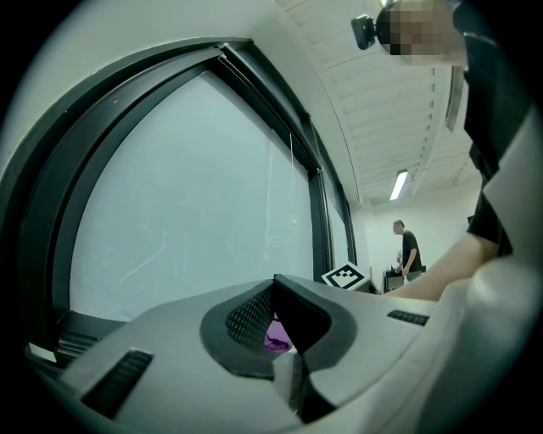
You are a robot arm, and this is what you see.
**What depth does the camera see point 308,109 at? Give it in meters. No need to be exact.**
1.22m

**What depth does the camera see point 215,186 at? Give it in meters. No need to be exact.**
0.28m

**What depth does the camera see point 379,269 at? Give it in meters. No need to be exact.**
2.20m

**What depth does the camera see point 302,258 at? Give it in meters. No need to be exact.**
0.54m

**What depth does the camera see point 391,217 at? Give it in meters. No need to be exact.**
2.40m

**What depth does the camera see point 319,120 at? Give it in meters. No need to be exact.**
1.34m

